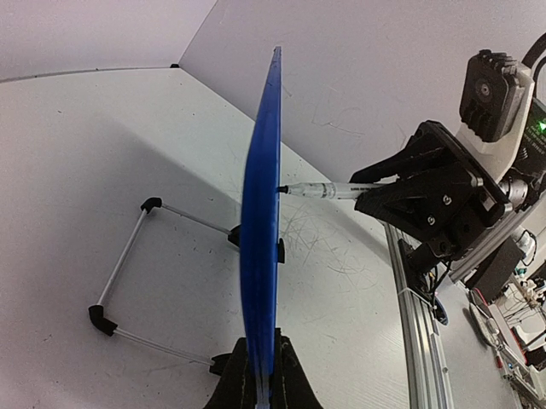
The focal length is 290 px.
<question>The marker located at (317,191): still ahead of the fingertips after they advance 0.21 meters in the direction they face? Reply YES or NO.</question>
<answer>NO.</answer>
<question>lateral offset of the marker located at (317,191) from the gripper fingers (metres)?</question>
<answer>Right by 0.03 meters.</answer>
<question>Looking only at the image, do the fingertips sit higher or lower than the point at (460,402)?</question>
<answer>Higher.</answer>
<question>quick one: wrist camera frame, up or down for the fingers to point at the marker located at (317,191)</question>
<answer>Up.</answer>
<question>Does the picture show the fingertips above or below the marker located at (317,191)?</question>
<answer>Below.</answer>
